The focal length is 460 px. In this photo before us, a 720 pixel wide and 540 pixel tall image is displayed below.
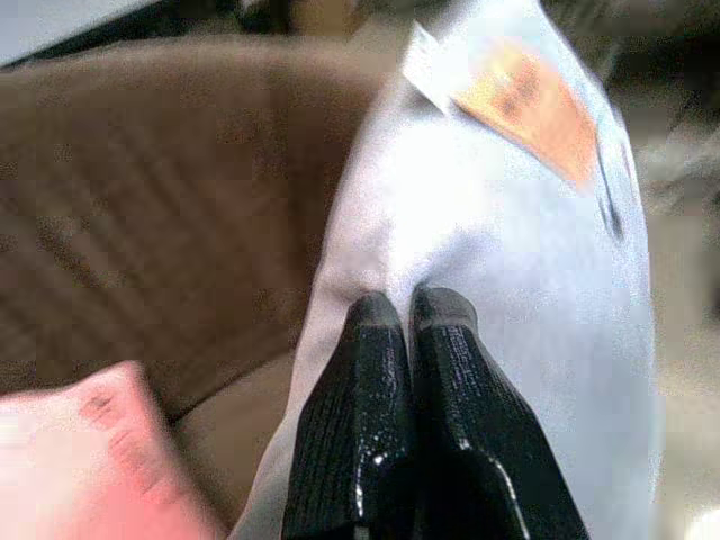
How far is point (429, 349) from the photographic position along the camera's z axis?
0.074 m

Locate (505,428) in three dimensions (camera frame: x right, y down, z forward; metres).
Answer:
(0.019, 0.021, 0.062)

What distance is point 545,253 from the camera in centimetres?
13.2

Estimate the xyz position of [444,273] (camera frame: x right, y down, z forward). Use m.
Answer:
(0.018, 0.000, 0.105)

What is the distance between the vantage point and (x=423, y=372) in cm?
7.2

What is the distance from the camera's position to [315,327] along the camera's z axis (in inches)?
4.86

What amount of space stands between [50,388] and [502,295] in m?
0.488

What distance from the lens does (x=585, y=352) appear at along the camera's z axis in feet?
0.431

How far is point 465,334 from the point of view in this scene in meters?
0.075

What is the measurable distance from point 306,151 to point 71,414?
330 mm

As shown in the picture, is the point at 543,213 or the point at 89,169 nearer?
the point at 543,213

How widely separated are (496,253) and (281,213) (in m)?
0.427

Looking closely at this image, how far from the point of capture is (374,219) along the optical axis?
12.0cm

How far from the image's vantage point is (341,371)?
2.77 inches

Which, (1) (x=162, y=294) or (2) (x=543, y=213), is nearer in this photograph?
(2) (x=543, y=213)

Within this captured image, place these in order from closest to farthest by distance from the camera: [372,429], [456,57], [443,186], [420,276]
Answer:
[372,429]
[420,276]
[443,186]
[456,57]

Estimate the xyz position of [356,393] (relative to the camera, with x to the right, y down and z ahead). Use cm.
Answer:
(-0.1, 1.7, 6.5)

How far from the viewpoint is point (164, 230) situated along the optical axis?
482 mm

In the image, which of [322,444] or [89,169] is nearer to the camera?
[322,444]

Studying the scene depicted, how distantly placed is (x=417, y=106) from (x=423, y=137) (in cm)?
1.4

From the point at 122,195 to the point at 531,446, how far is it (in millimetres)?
492

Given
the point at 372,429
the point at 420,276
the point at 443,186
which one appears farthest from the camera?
the point at 443,186

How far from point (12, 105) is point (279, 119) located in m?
0.249
